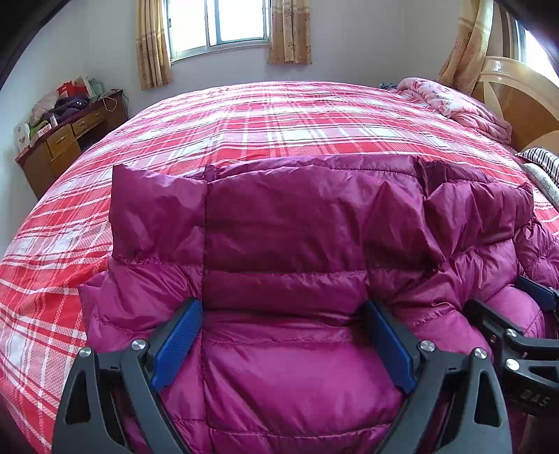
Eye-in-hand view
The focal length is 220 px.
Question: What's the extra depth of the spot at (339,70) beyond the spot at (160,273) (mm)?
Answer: around 1337 mm

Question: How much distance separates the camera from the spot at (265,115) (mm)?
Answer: around 391 mm

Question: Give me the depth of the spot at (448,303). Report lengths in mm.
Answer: around 90 mm

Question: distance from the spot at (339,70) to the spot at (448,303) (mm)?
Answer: around 2119 mm

